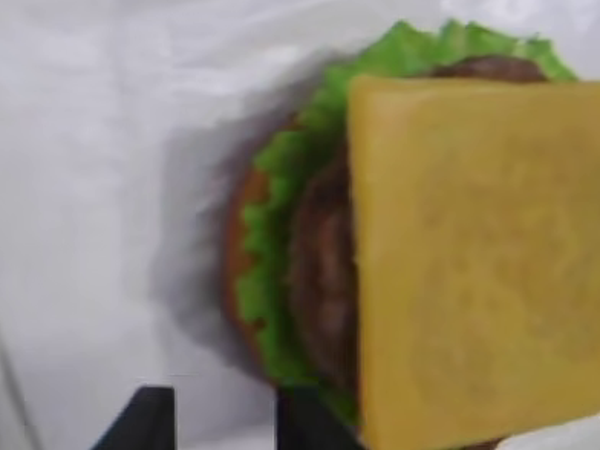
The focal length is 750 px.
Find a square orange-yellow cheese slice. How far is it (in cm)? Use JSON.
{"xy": [511, 202], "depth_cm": 16.6}
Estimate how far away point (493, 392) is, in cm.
17.3
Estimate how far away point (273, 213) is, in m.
0.172
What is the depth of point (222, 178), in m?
0.191
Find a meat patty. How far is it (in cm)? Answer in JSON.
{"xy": [320, 248], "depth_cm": 15.9}
